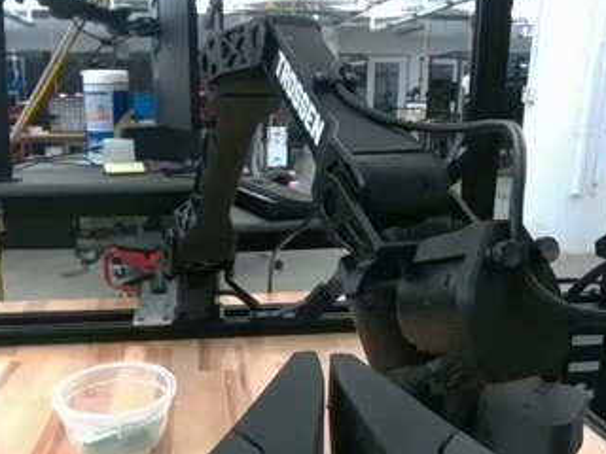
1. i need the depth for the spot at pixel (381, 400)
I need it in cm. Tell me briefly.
Roughly 8.4 cm.
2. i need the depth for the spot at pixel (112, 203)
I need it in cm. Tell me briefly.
Roughly 105.6 cm.
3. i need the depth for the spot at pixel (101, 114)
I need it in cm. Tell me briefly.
Roughly 141.3 cm.
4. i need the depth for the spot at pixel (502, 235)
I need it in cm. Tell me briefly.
Roughly 28.1 cm.
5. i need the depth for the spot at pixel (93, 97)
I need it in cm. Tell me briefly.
Roughly 141.4 cm.
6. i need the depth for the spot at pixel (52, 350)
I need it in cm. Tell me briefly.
Roughly 69.8 cm.
